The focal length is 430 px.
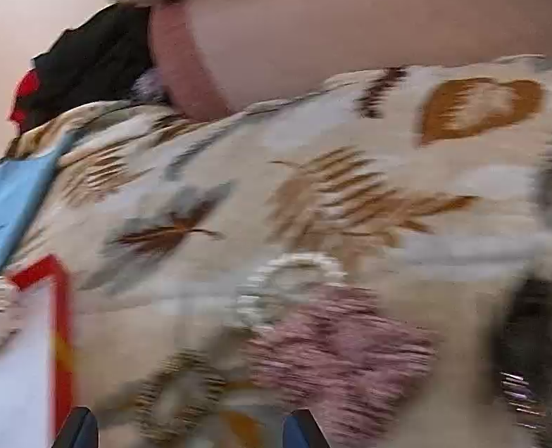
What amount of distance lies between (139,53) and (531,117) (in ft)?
1.98

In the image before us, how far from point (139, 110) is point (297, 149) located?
344 mm

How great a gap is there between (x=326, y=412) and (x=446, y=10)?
479mm

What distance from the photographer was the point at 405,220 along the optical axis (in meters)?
0.29

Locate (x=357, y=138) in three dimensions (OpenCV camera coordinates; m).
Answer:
(0.077, -0.081, 0.394)

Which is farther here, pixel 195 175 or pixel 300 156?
pixel 195 175

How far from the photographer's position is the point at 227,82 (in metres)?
0.58

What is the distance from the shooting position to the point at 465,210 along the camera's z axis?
277 millimetres

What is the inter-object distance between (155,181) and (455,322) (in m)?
0.37

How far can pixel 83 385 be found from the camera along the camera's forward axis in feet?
0.91

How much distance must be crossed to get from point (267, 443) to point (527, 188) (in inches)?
9.63

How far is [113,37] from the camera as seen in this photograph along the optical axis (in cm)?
70.8

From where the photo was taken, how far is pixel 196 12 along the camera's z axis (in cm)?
55.0

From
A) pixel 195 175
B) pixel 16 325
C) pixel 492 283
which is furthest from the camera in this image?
pixel 195 175

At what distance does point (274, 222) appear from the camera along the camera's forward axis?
34.3cm

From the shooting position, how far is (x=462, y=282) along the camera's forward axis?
9.40 inches

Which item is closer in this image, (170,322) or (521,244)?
(521,244)

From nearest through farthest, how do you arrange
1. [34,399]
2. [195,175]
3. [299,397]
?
[299,397]
[34,399]
[195,175]

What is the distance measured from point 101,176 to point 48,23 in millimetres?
581

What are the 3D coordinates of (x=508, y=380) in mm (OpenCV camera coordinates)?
(121, 70, 185)

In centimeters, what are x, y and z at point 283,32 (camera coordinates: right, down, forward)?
(1.9, -25.0, 52.7)

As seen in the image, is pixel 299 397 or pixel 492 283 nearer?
pixel 299 397

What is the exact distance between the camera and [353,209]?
32.1 cm
